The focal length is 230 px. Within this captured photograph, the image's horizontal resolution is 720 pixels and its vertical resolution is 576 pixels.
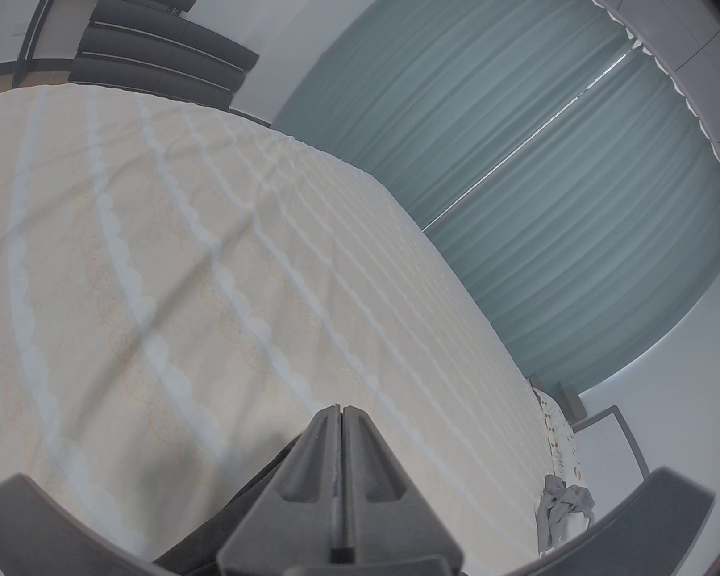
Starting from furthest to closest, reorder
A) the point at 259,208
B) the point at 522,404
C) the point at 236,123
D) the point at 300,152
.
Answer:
the point at 522,404 > the point at 300,152 > the point at 236,123 > the point at 259,208

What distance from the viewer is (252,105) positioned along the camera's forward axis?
4.783 feet

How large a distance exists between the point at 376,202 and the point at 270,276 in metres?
0.69

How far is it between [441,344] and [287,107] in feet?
7.31

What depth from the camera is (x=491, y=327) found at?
111.9 centimetres

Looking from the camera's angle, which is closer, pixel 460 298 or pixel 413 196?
pixel 460 298

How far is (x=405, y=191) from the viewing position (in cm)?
150.6

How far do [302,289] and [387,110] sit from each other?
172.1 cm

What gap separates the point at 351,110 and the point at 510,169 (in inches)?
46.82

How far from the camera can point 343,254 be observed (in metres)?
0.36

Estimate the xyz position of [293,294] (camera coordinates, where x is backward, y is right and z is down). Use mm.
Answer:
(-226, -66, 7)

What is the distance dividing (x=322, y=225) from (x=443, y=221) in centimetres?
128.8

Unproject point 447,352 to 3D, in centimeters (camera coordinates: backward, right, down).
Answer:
(-44.3, 17.8, 12.8)

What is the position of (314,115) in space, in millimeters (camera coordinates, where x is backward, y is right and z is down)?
(-1598, -342, -1408)

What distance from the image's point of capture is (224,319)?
0.16 metres

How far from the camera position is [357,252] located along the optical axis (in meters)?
0.40

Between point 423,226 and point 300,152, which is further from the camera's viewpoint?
point 423,226

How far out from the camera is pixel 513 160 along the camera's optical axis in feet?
3.86

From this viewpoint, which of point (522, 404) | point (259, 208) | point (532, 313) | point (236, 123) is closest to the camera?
point (259, 208)

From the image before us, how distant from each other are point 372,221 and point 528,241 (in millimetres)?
1220

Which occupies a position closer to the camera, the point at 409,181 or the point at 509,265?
the point at 509,265

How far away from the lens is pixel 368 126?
4.847 ft

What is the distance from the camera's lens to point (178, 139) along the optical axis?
219 mm
